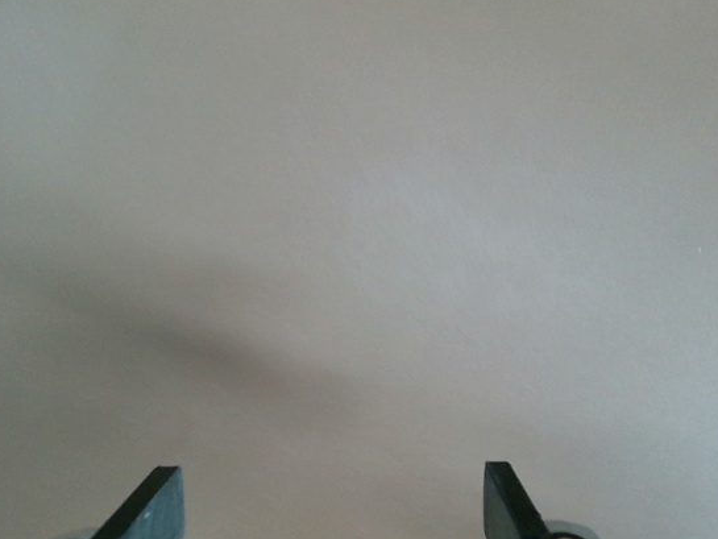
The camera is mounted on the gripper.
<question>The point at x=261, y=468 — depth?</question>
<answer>13.7 inches</answer>
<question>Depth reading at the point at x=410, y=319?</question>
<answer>13.8 inches</answer>
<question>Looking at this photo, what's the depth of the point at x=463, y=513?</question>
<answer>14.5 inches</answer>
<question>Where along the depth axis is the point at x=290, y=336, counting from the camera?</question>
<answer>13.5 inches</answer>
